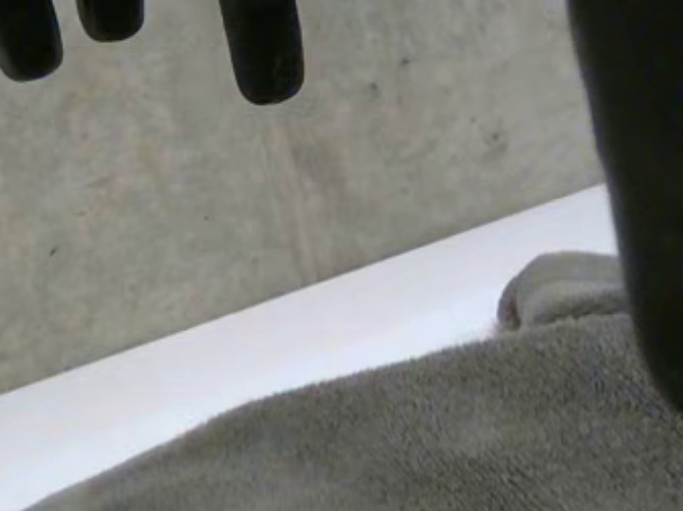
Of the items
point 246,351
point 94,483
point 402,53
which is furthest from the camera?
point 402,53

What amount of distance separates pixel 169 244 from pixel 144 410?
173mm

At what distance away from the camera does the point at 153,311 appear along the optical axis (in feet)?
2.19

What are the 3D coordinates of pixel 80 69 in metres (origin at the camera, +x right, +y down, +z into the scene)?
(-0.208, -0.148, 0.619)

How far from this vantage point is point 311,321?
636 mm

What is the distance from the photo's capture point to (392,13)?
2.361ft

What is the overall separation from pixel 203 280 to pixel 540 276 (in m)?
0.33

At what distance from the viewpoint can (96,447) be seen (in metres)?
0.50

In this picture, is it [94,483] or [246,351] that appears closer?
[94,483]

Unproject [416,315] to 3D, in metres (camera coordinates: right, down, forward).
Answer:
(0.054, 0.045, 0.601)

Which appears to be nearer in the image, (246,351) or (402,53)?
(246,351)

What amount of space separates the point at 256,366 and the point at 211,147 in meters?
0.20

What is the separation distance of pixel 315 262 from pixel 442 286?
131mm

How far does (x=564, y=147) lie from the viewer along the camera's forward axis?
0.81 metres

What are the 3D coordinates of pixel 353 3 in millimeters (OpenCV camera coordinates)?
(9, -220, 704)

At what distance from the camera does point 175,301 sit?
2.216ft

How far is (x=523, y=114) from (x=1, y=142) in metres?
0.48

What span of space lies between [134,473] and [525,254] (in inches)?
16.19

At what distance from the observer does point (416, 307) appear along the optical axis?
2.018ft

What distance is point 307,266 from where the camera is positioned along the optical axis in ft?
2.36

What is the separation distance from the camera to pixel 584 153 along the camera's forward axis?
82.2cm

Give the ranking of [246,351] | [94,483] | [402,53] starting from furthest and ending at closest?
[402,53] > [246,351] > [94,483]

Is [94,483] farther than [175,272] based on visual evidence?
No
